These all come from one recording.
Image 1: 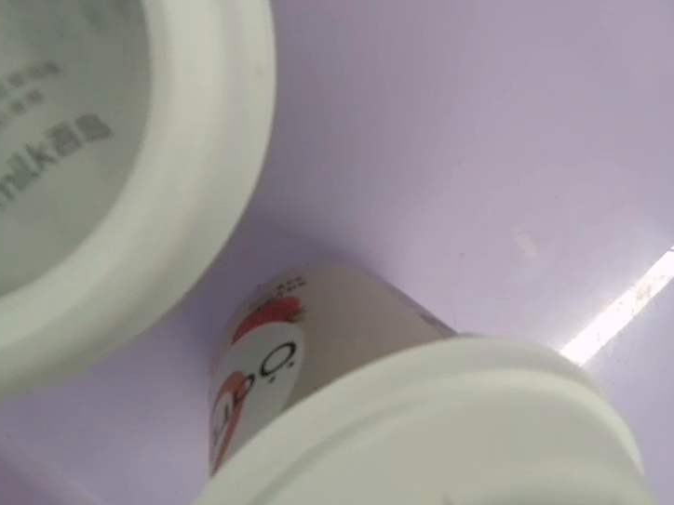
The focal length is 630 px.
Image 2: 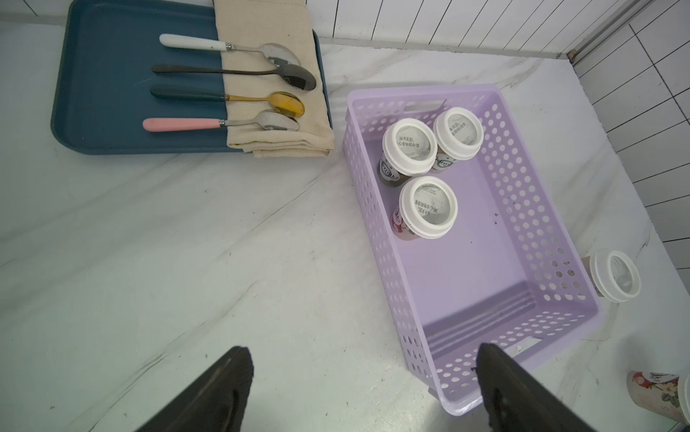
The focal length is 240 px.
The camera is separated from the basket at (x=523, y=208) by 14.3 inches.
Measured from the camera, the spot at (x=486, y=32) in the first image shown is 5.6 inches away.
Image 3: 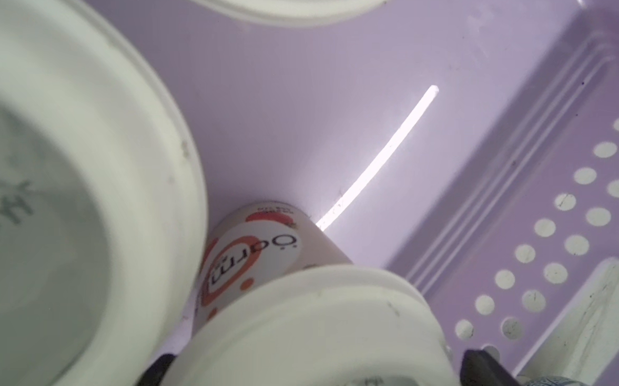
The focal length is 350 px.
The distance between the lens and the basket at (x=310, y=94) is 4.9 inches.
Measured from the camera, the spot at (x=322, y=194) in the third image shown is 5.6 inches away.
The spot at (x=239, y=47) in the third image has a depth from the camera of 4.4 inches.
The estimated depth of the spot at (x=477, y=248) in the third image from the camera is 7.4 inches.
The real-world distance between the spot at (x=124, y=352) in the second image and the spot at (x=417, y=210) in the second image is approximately 12.8 inches.
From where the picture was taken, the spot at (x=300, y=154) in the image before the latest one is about 12.4 inches away.
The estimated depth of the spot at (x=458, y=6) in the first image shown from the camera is 5.4 inches.
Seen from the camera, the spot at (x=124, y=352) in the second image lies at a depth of 9.2 inches.
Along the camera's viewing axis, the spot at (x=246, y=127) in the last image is 4.8 inches out.
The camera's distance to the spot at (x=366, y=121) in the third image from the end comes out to 5.6 inches.
